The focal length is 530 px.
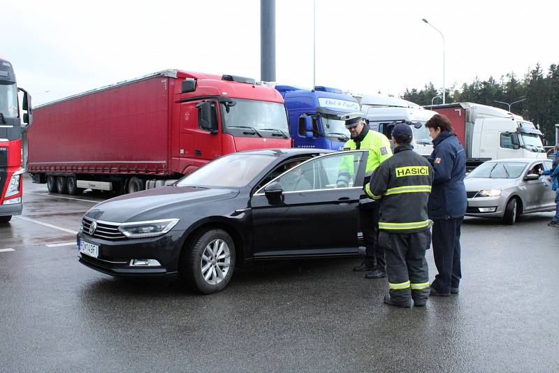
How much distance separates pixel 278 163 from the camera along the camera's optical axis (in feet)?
20.4

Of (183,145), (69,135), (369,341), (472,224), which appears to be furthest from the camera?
(69,135)

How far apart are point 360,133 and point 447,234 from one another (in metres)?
1.92

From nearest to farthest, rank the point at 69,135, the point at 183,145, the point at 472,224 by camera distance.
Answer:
the point at 472,224
the point at 183,145
the point at 69,135

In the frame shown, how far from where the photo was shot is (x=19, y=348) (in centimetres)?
396

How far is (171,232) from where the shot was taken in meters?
5.18

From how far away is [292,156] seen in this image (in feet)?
20.9

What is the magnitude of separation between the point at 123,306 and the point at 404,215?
2788mm

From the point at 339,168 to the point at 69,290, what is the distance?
3.34 metres

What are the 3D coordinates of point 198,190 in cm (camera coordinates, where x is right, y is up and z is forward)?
(-91, -4, 603)

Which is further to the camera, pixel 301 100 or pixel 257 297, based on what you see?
pixel 301 100

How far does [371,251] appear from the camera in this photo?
6434 mm

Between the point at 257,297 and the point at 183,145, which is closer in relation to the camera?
the point at 257,297

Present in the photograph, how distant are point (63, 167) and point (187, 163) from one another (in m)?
9.17

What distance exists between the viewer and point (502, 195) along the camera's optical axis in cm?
1097

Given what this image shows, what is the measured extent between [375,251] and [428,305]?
4.21ft

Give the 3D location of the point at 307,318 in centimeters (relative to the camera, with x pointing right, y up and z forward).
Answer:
(25, -117, 474)

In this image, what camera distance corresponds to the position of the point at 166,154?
13750 millimetres

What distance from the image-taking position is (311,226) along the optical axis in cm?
600

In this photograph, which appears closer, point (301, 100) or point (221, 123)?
point (221, 123)

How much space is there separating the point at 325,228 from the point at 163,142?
8.69 metres

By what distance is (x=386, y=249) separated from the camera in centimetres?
511

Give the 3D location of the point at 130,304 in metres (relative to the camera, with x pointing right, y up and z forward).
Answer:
(-1.43, -1.13, 5.12)
